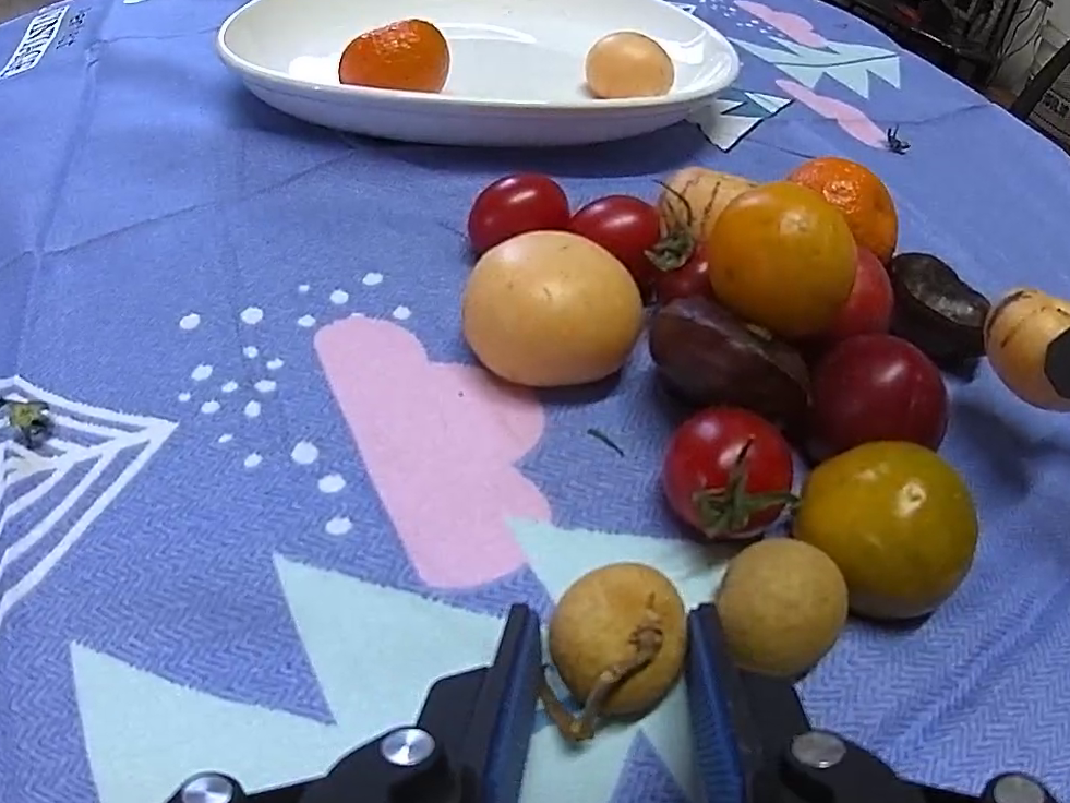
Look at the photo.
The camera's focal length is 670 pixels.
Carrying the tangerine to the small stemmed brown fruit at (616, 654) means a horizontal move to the right in the frame.
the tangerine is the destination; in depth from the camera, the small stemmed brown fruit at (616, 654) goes farther
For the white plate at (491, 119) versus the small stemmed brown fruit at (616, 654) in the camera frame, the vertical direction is up.
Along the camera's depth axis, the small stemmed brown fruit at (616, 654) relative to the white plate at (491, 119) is closer.
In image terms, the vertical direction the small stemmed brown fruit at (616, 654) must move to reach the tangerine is up.
